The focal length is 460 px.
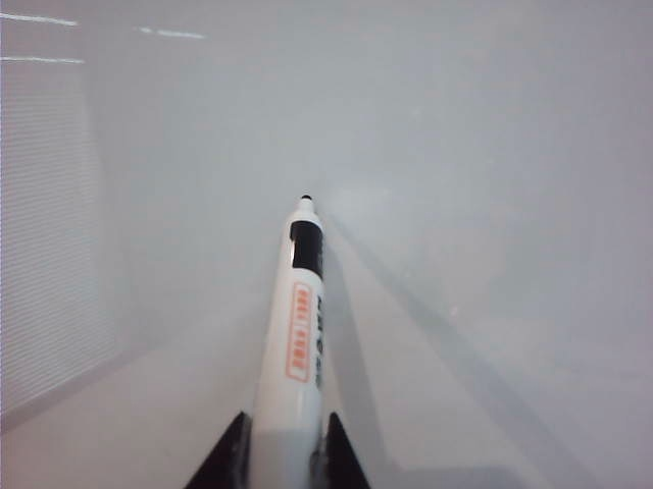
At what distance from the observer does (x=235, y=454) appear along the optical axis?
0.08 meters

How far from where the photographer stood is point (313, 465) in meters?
0.08

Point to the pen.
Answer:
(295, 325)
